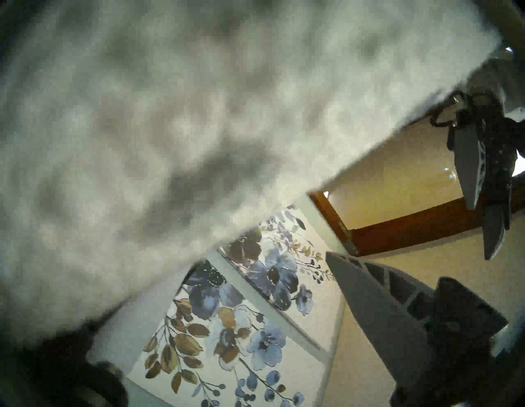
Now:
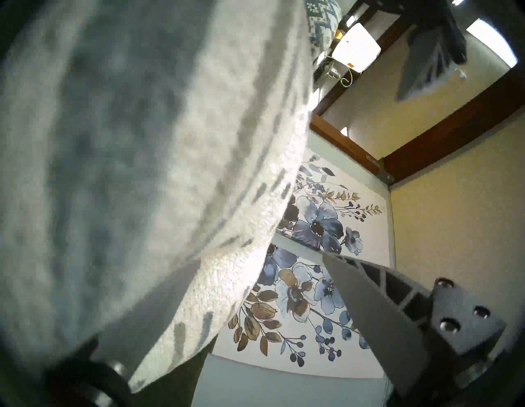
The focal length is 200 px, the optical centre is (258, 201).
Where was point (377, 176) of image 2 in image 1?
[344, 244]
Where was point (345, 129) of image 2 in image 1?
[326, 192]
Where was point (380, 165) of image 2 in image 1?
[349, 235]
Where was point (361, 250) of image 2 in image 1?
[308, 312]
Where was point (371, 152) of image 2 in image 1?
[344, 221]
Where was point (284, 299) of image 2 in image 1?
[214, 340]
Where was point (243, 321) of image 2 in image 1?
[161, 349]
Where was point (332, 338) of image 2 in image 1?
[253, 396]
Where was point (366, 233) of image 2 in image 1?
[319, 296]
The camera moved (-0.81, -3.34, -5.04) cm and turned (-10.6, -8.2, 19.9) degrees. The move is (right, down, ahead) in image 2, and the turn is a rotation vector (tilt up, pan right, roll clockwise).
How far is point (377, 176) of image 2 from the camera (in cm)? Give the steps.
Same point in image 1: (344, 244)
Lens distortion: small
Corrected for the turn = (344, 244) rotated by (10.6, 8.2, -19.9) degrees = (383, 170)
Disparity in x = 383 − 377 = 6 px, too small to triangulate
Depth ≈ 210.4 cm
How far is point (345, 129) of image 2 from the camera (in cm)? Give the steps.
Same point in image 1: (326, 192)
Lens distortion: small
Corrected for the turn = (326, 192) rotated by (10.6, 8.2, -19.9) degrees = (348, 123)
Disparity in y = 123 − 129 = -6 px, too small to triangulate
Depth ≈ 369.4 cm
